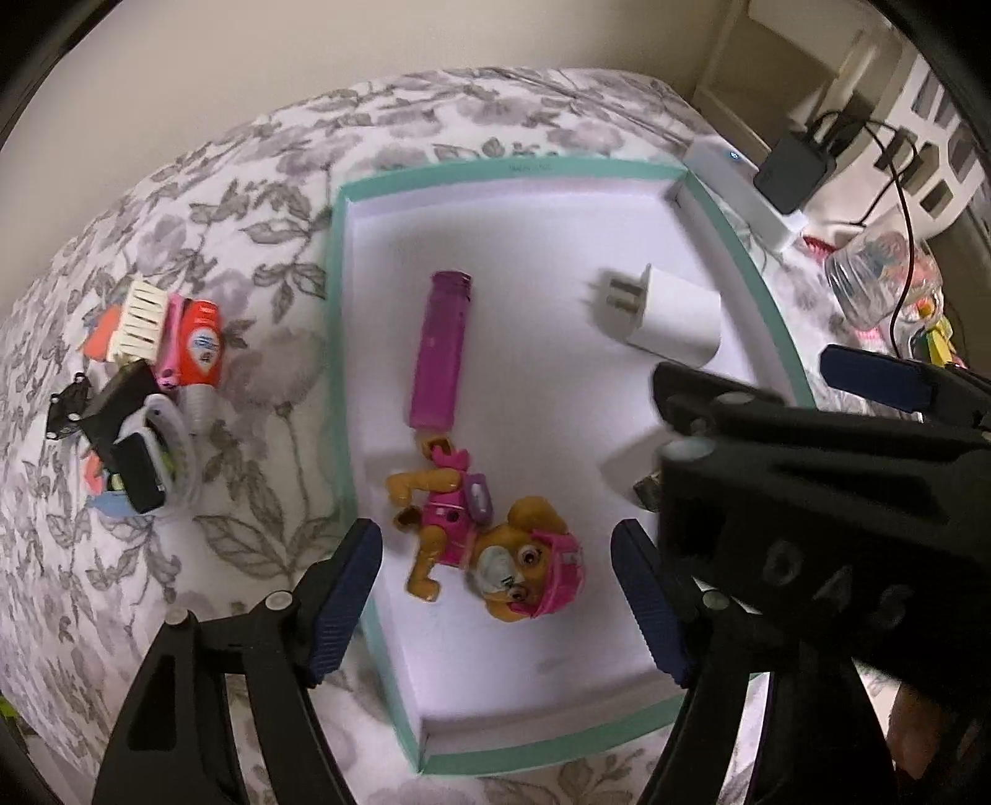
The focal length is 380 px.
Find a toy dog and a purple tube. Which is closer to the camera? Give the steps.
Toy dog: at (524, 566), depth ≈ 12.0 cm
Purple tube: at (441, 336), depth ≈ 17.0 cm
Compare the depths: 12.0 < 17.0
Answer: toy dog
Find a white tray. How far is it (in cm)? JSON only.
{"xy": [555, 409], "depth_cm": 17.2}
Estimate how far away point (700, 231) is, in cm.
20.7
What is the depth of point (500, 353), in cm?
17.8
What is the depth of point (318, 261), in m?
0.194
